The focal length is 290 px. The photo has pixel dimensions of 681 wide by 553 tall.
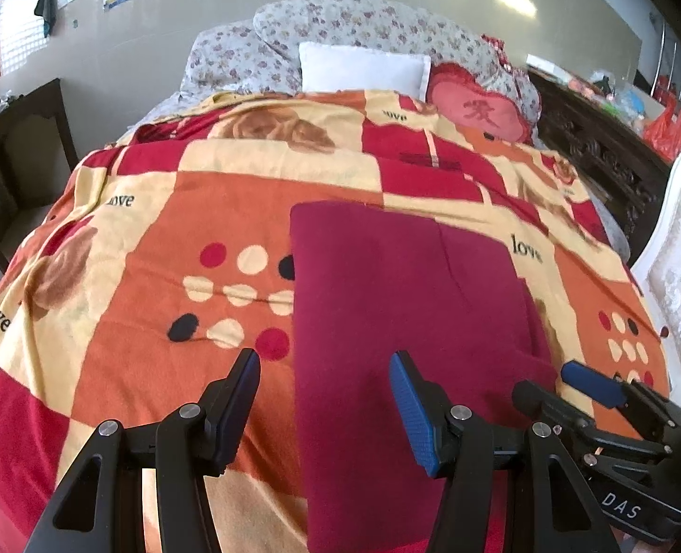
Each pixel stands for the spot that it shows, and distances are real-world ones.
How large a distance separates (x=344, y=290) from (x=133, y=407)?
0.617 ft

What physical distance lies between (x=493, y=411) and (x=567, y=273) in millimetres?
308

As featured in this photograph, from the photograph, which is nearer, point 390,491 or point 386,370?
point 390,491

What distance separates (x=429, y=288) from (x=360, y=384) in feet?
0.28

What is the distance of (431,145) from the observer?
0.48 meters

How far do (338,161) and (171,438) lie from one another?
13.47 inches

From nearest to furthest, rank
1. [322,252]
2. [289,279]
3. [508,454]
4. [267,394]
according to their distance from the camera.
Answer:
[508,454] < [267,394] < [322,252] < [289,279]

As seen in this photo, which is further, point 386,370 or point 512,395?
point 386,370

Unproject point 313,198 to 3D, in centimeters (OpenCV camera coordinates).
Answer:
(-3.0, -8.9, 32.1)

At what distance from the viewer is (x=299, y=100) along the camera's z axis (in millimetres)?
442

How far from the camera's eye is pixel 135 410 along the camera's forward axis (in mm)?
164

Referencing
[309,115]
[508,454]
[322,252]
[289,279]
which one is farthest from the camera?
[309,115]

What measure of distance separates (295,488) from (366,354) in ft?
0.35

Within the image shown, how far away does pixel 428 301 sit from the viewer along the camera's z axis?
197 millimetres

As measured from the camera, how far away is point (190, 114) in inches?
19.38

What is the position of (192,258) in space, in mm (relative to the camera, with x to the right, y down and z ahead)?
(-147, -19, 262)

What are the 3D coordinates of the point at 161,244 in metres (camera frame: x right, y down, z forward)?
(-0.187, -0.035, 0.262)

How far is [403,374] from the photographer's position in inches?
3.97

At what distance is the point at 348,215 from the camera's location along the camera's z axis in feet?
0.80

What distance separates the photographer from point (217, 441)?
65 millimetres

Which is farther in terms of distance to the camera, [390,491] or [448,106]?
[448,106]

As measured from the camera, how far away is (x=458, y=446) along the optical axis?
0.216ft

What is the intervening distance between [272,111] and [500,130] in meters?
0.71
